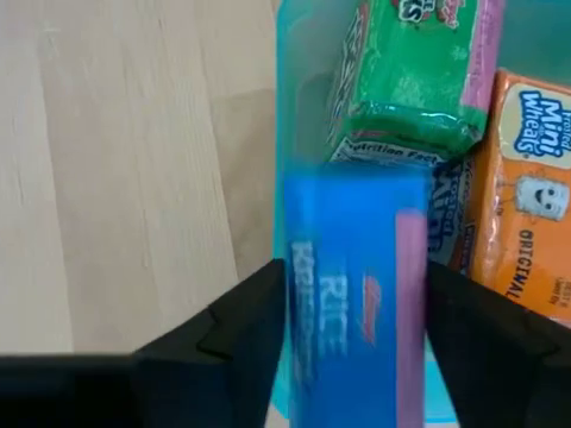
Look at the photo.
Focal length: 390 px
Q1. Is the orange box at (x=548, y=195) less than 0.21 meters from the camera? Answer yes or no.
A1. Yes.

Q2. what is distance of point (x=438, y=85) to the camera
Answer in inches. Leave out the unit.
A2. 3.9

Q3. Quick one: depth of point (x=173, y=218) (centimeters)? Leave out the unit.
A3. 22.5

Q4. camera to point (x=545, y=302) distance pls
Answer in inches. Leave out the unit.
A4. 3.7

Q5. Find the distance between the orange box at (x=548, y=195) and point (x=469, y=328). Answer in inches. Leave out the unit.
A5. 1.8

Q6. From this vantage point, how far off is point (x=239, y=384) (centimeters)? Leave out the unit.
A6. 6.6

